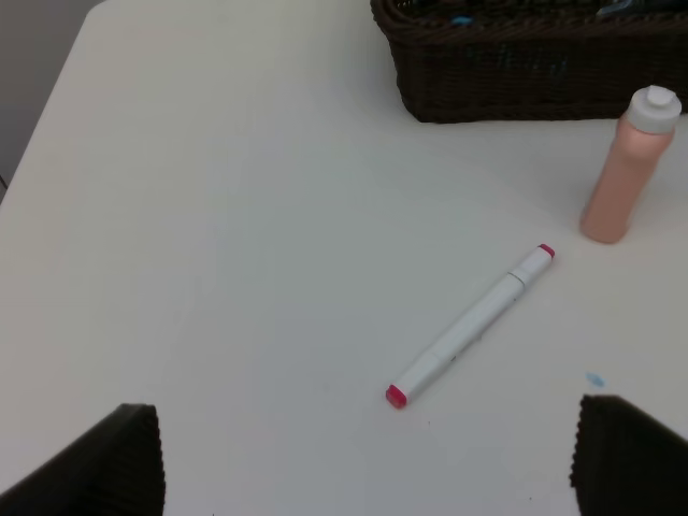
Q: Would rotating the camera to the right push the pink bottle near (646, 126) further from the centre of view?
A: no
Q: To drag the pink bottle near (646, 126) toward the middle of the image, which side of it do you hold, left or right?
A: left
